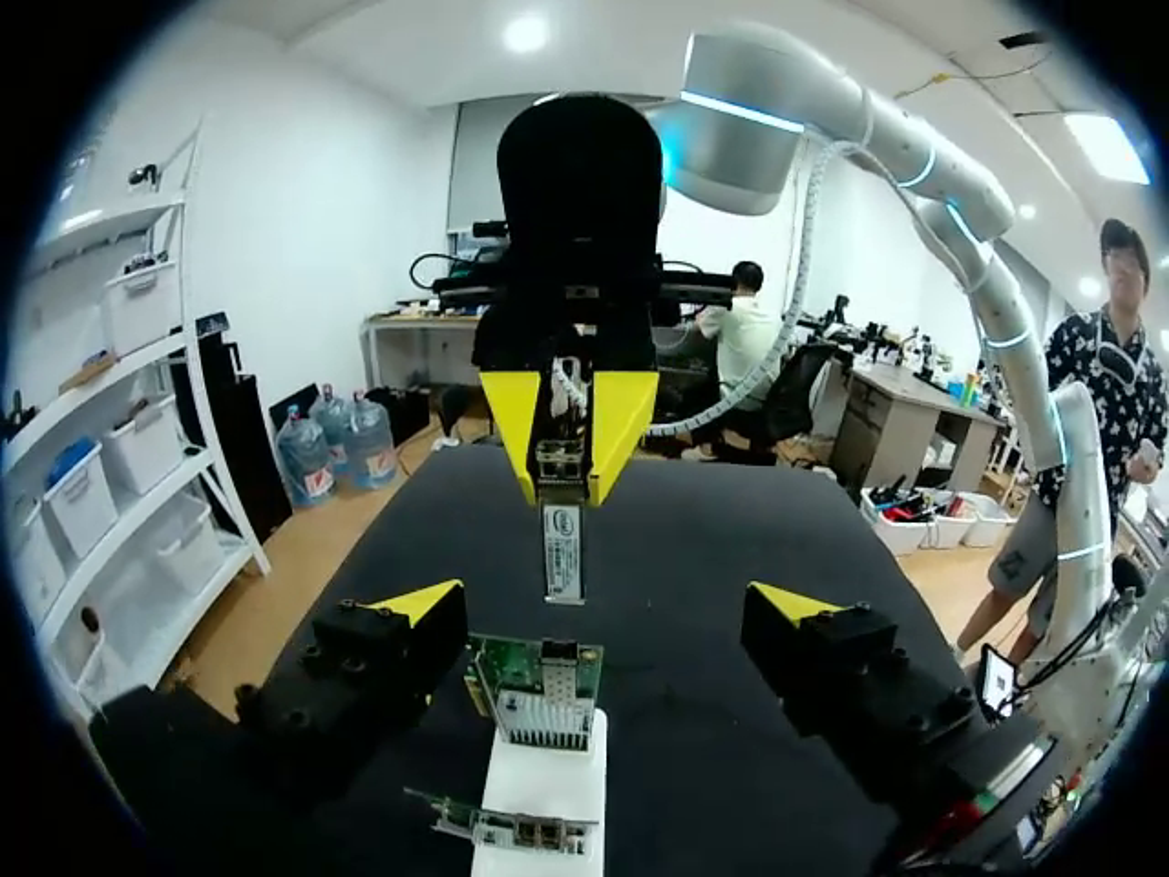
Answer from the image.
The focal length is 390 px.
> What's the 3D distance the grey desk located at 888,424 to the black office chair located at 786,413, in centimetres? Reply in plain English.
Approximately 53.8 cm.
